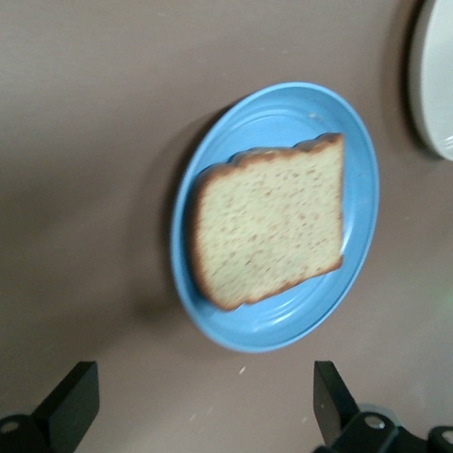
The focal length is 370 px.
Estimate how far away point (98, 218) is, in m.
0.214
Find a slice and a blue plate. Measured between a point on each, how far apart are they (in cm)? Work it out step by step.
Slice: pixel (266, 228), depth: about 26.2 cm
Blue plate: pixel (289, 113), depth: about 26.3 cm
Offset across the image: about 8.5 cm
Depth offset = 26.3 - 26.2 = 0.1 cm
Total distance = sqrt(offset across the image^2 + depth offset^2) = sqrt(8.5^2 + 0.1^2) = 8.5 cm
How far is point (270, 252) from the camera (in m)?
0.271
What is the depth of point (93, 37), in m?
0.190
